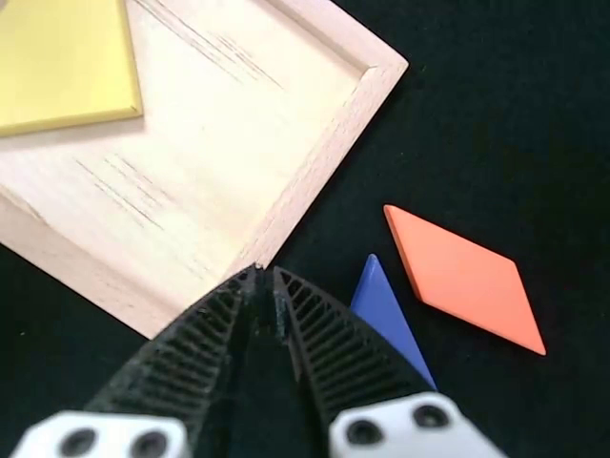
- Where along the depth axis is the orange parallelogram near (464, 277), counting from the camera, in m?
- The orange parallelogram near (464, 277) sits about 0.15m away.
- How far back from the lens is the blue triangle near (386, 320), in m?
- Maybe 0.15m.
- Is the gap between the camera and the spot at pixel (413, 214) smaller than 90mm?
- No
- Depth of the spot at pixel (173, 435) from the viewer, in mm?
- It's 72mm away.
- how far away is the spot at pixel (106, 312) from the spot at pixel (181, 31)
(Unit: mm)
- Estimated: 96mm.
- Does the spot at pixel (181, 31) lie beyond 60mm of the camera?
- Yes
